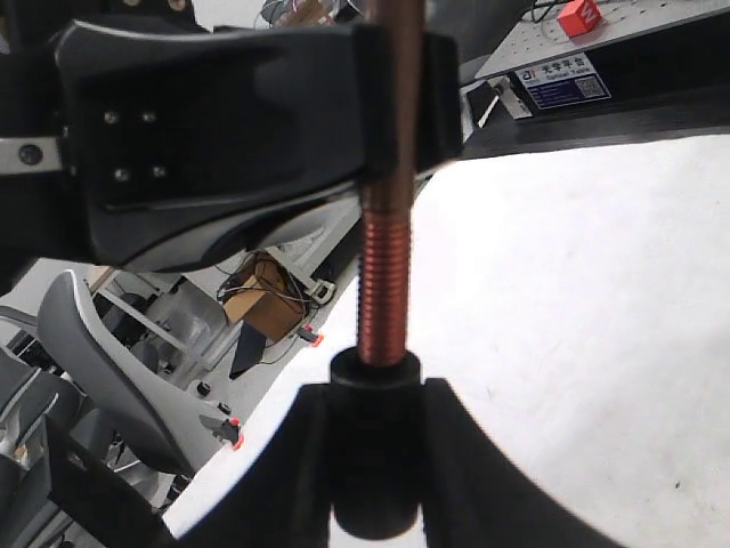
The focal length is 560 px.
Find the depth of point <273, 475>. 8.2cm
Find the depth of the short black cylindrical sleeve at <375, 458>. 10.0cm
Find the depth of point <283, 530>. 6.9cm
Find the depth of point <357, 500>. 10.3cm
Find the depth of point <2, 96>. 13.6cm
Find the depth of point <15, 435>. 236.2cm
